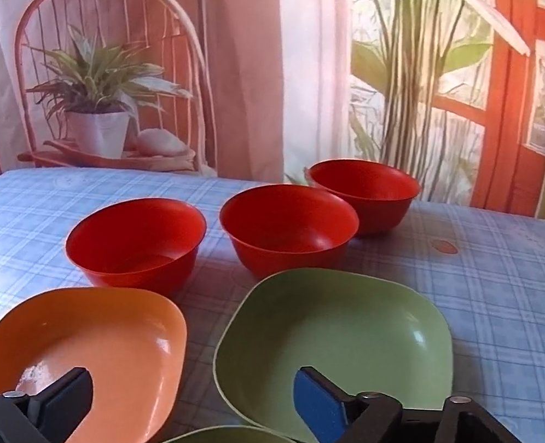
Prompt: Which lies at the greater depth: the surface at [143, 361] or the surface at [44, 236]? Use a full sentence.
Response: From the camera's viewpoint, the farther of the surface at [143, 361] and the surface at [44, 236] is the surface at [44, 236].

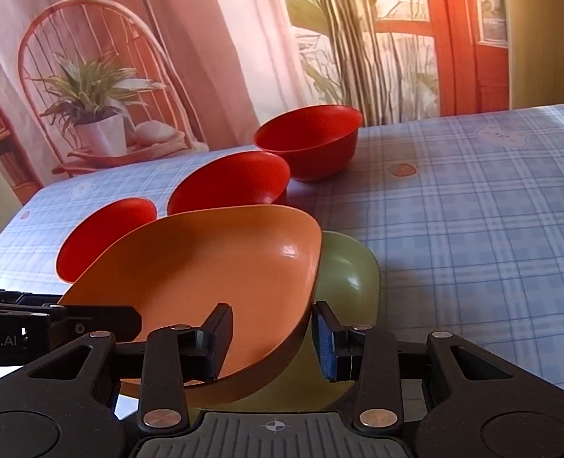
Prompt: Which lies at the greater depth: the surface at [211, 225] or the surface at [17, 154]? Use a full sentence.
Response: From the camera's viewpoint, the farther of the surface at [211, 225] and the surface at [17, 154] is the surface at [17, 154].

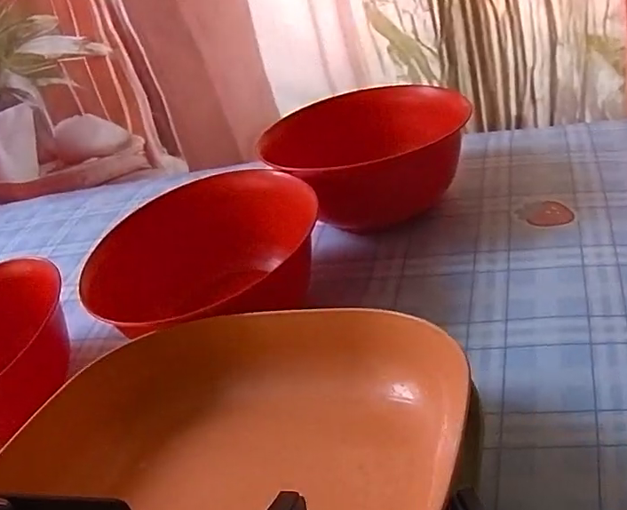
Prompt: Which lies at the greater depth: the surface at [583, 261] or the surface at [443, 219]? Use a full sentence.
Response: From the camera's viewpoint, the farther of the surface at [583, 261] and the surface at [443, 219] is the surface at [443, 219].

